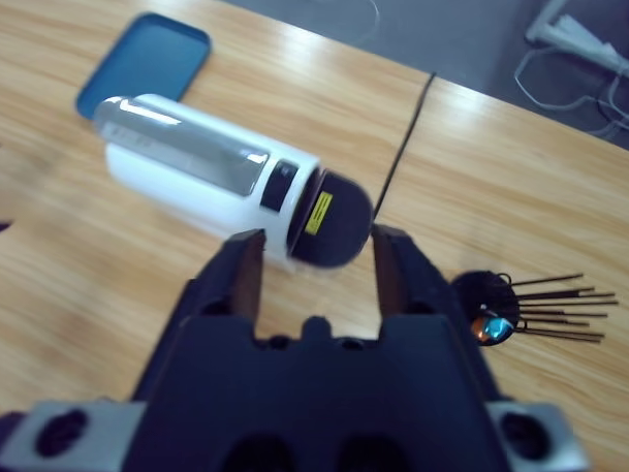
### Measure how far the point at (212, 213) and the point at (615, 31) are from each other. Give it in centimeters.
~232.0 cm

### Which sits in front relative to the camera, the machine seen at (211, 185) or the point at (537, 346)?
The nearer one is the machine seen at (211, 185).

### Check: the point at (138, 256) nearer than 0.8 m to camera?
Yes

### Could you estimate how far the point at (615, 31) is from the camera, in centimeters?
The point at (615, 31) sits about 153.1 cm away.

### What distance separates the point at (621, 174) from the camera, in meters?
The point at (621, 174) sits about 0.509 m away.

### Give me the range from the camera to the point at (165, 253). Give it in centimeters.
Roughly 48.4 cm from the viewpoint.

